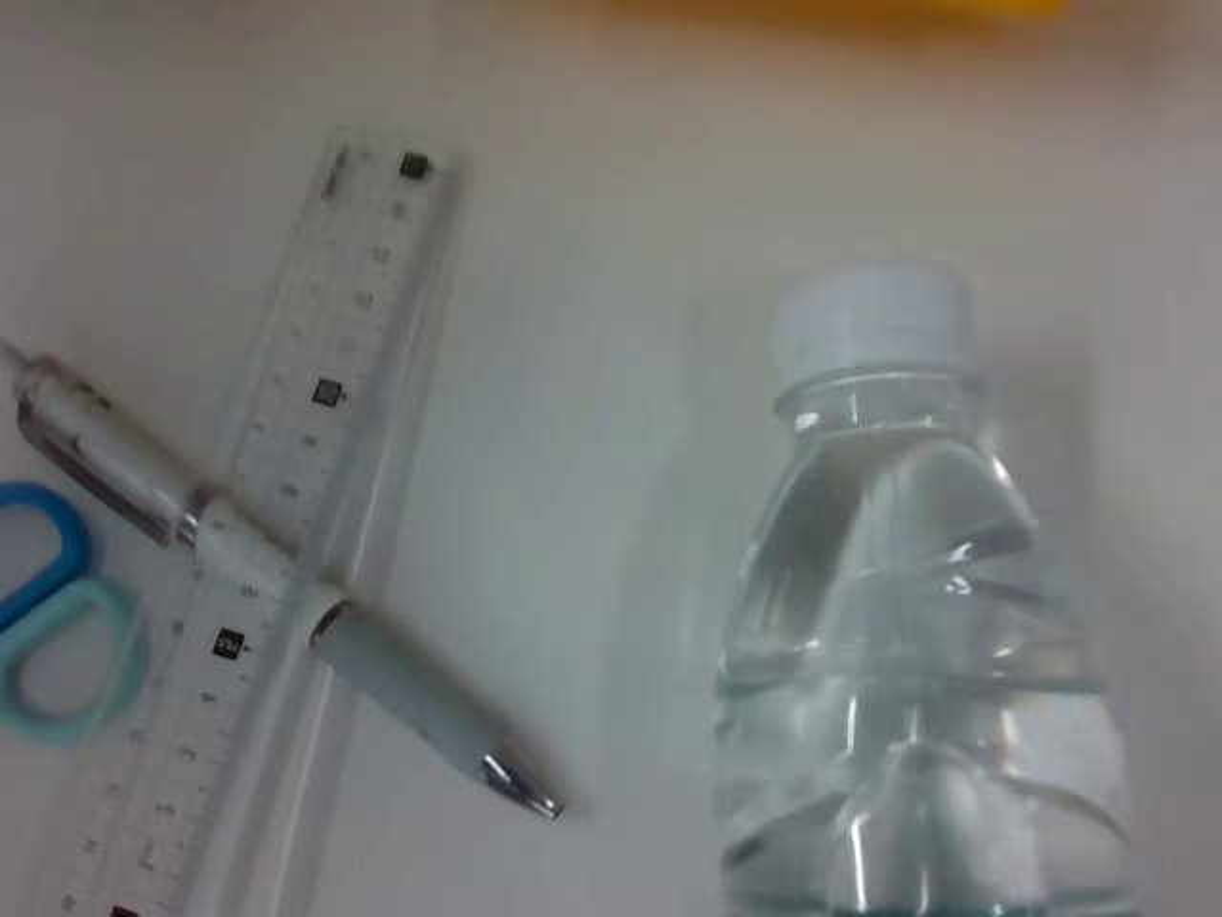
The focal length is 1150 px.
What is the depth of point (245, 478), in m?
0.226
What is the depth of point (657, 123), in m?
0.229
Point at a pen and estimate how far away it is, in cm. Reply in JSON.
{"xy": [65, 419], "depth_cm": 23.2}
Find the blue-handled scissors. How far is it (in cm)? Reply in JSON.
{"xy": [62, 593], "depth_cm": 22.8}
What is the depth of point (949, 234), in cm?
21.5
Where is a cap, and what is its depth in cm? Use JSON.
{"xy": [881, 314], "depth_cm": 19.2}
